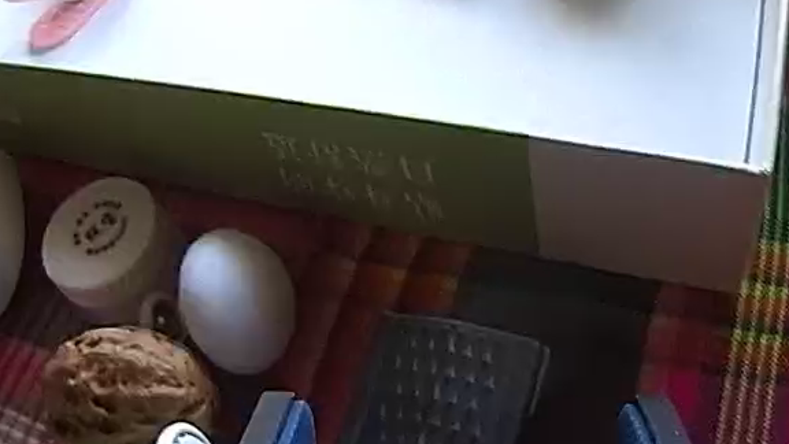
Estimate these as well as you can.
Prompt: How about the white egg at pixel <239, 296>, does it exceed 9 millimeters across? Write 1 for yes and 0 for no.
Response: 1

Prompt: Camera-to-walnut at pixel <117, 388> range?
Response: Around 124 millimeters.

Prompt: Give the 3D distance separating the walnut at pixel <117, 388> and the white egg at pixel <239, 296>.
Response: The distance is about 26 millimeters.

